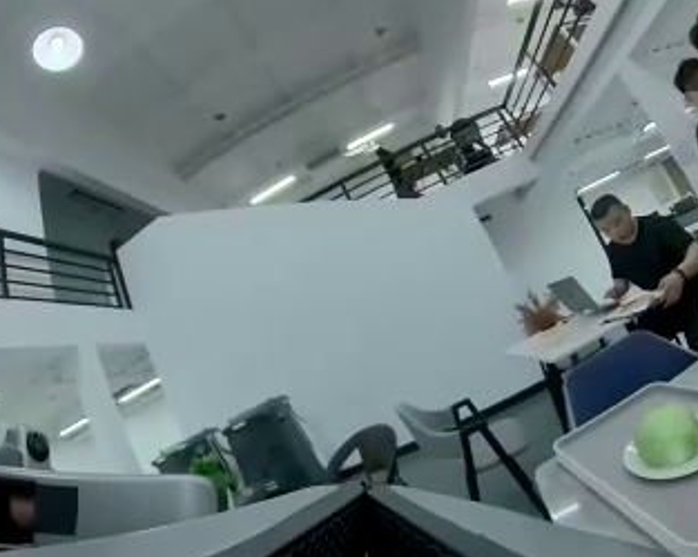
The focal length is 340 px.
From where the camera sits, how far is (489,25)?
18.094 ft

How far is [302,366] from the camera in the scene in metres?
3.202

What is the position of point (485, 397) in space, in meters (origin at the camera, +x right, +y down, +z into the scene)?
(1.320, 1.138, 2.984)

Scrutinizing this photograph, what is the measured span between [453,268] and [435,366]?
38.50 inches

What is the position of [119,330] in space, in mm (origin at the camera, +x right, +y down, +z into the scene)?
(-2583, 522, 3386)

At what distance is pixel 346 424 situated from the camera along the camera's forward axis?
3.048 m

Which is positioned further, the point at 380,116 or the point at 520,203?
the point at 380,116

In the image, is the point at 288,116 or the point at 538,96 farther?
the point at 288,116

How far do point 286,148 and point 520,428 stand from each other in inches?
295.72

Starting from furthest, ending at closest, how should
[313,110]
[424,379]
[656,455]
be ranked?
[313,110] → [424,379] → [656,455]

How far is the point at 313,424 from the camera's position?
3.078m

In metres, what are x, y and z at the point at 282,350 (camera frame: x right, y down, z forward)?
(-0.666, 0.707, 3.256)

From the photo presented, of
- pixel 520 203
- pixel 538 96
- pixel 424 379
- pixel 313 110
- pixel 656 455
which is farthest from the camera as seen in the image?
pixel 313 110

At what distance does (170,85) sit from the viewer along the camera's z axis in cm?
492.4

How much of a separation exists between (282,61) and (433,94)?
353.2 cm

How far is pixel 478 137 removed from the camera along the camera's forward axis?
5324mm

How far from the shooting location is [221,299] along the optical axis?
3.441m

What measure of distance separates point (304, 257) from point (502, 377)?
2301 millimetres

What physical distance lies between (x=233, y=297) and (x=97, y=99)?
4.163 metres

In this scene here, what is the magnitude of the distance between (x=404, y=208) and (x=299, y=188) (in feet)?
17.108

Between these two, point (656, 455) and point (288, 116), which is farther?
point (288, 116)

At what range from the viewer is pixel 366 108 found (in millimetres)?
7382

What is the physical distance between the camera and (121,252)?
3815 mm
